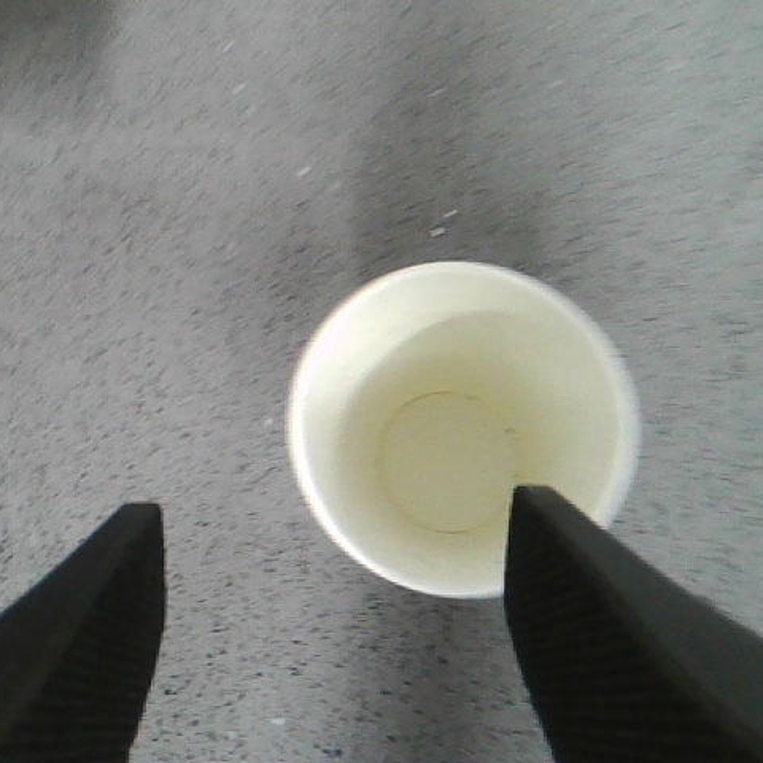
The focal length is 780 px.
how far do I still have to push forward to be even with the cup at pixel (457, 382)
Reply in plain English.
Only counting the approach direction, the cup at pixel (457, 382) is forward of the fingertip plane by 7.2 inches.
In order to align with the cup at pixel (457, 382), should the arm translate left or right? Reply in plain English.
In this image, the cup at pixel (457, 382) sits on the gripper's right.
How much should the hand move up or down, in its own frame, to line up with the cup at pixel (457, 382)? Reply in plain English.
The up/down offset of the cup at pixel (457, 382) from the tool axis, in the gripper's frame, is 2.2 inches down.
